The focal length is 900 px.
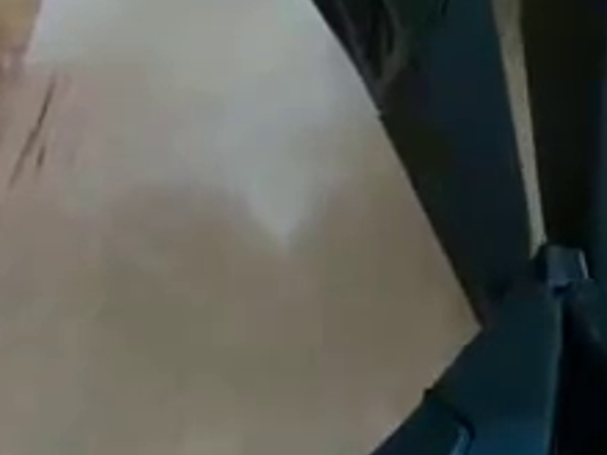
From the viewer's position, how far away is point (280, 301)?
0.473 ft

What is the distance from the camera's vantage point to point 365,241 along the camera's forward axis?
0.486 feet

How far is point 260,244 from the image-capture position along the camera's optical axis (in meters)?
0.151

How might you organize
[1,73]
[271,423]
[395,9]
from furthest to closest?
1. [1,73]
2. [271,423]
3. [395,9]

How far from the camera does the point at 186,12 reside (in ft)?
0.626

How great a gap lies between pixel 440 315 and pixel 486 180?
1.69 inches

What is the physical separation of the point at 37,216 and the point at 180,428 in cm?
5.0

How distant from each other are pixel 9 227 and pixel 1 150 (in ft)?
0.061

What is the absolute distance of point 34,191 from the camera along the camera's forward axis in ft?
0.547

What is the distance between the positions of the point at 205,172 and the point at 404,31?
73 mm

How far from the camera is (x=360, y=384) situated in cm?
13.3

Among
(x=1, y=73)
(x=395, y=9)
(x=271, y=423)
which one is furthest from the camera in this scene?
(x=1, y=73)

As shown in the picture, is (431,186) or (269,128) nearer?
(431,186)

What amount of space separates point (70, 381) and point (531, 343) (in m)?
0.081

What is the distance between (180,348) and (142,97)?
0.184ft

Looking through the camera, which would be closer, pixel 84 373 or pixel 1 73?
pixel 84 373

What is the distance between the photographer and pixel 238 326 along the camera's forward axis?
0.468 ft

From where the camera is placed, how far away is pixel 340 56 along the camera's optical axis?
0.576 feet

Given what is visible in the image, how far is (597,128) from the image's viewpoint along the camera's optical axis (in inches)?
4.02

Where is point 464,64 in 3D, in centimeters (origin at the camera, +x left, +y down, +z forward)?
(-1.8, -1.8, 9.6)

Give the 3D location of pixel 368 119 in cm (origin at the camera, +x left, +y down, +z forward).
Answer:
(-1.2, -2.0, 16.4)

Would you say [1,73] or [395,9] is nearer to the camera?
[395,9]

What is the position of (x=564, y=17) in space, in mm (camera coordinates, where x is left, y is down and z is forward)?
(-33, -27, 110)
